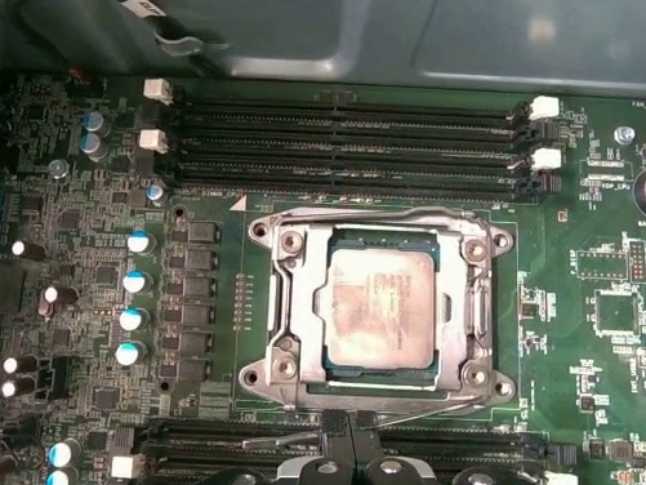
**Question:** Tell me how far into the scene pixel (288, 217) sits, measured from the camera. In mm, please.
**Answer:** 196

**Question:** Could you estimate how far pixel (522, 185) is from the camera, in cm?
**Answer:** 19

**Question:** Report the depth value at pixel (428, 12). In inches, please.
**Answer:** 6

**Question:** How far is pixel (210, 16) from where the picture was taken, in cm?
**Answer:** 17

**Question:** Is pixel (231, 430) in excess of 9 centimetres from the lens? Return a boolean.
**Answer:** True

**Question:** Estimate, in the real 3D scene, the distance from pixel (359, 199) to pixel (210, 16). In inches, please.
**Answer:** 3

